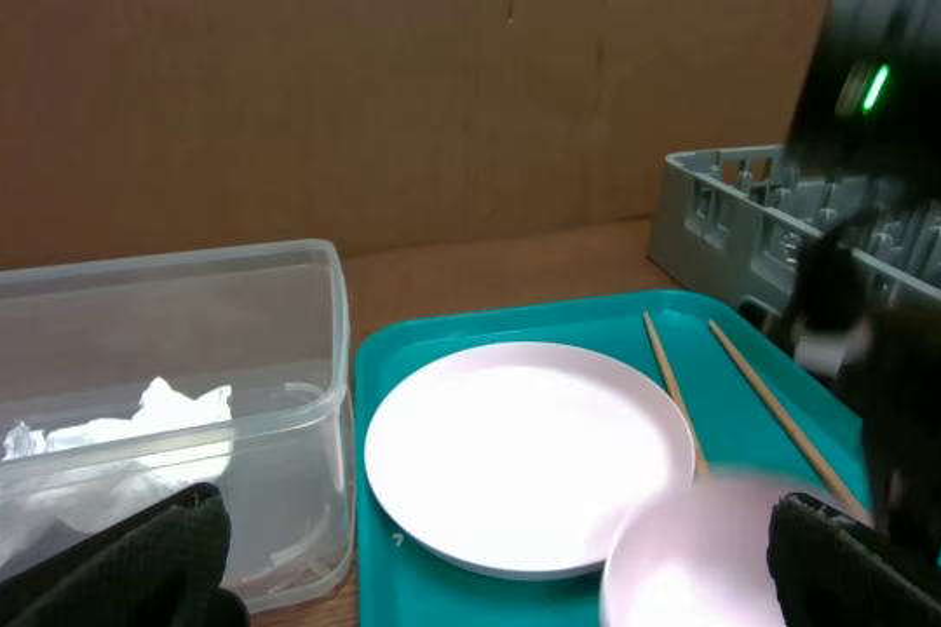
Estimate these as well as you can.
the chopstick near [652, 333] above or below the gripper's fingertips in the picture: above
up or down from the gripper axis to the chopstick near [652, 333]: down
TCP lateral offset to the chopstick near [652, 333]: right by 0.12 meters
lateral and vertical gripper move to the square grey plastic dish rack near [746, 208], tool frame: right by 0.19 meters, down by 0.05 meters
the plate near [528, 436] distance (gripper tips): 0.26 meters
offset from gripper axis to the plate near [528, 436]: right by 0.02 meters, down by 0.15 meters
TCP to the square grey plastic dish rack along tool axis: 0.37 meters
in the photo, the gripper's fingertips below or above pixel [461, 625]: above
